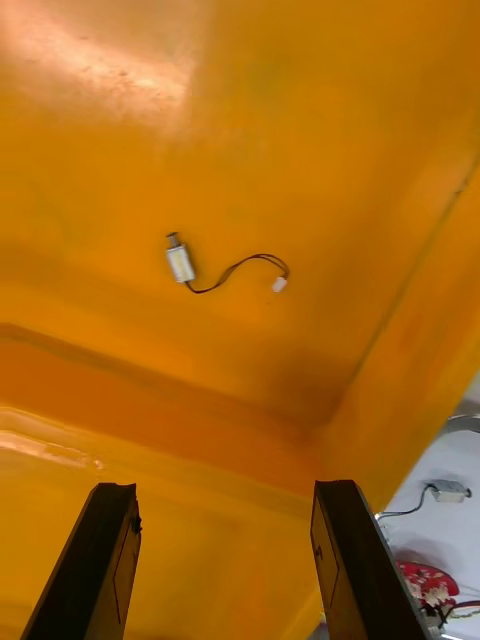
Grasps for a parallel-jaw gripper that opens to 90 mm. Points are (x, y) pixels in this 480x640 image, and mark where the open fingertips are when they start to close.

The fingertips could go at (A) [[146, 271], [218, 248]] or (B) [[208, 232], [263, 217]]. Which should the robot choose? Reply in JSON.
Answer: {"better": "A", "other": "misses"}

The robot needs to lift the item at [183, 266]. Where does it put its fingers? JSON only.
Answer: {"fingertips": [[154, 265], [206, 247]]}

